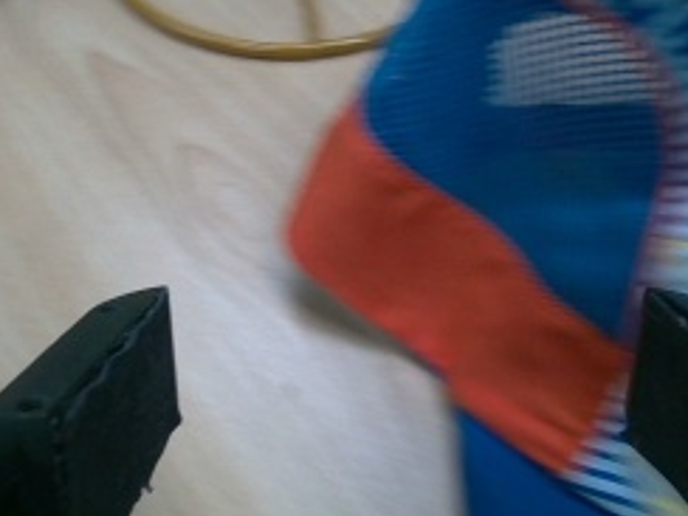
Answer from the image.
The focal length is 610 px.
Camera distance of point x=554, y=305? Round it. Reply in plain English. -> It's roughly 0.13 m from the lens.
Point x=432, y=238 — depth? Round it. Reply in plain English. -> Roughly 0.15 m.
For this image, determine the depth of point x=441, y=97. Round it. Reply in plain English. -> Close to 0.14 m.
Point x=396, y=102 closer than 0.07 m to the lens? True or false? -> False.
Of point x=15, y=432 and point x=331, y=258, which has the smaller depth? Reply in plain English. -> I'd say point x=15, y=432.
